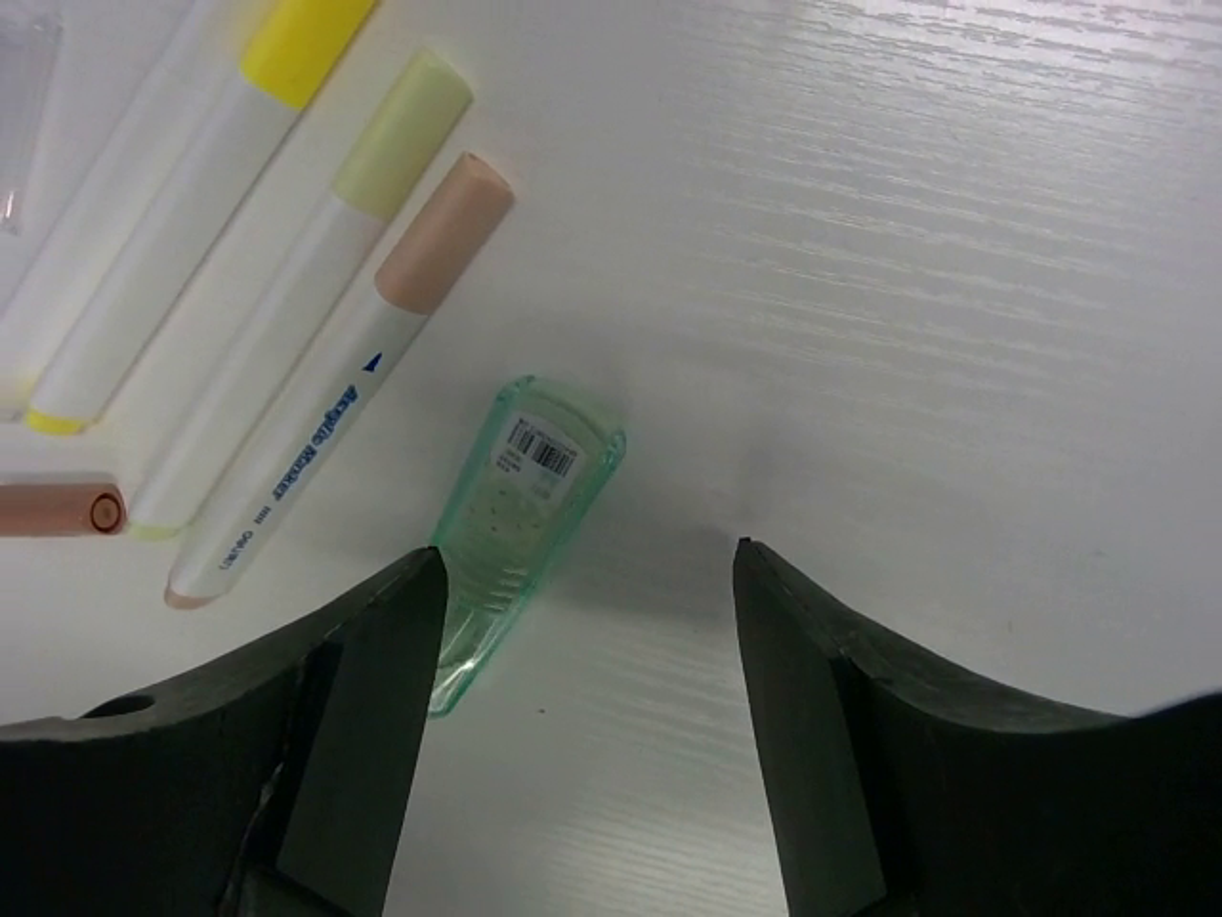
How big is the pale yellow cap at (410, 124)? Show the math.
Real span ≈ 3.2 cm
Opposite edges: (355, 208), (450, 67)
Span in pixels = √((450 − 355)² + (208 − 67)²) = 170 px
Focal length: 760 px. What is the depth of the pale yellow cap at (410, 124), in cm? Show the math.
Depth = focal length × real span ÷ span in pixels = 760 × 3.2 ÷ 170 = 14.3 cm
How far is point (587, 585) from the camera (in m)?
0.17
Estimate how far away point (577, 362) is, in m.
0.15
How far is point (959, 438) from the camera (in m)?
0.15
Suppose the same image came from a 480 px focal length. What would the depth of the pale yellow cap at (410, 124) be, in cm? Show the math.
Depth = focal length × real span ÷ span in pixels = 480 × 3.2 ÷ 170 = 9.0 cm
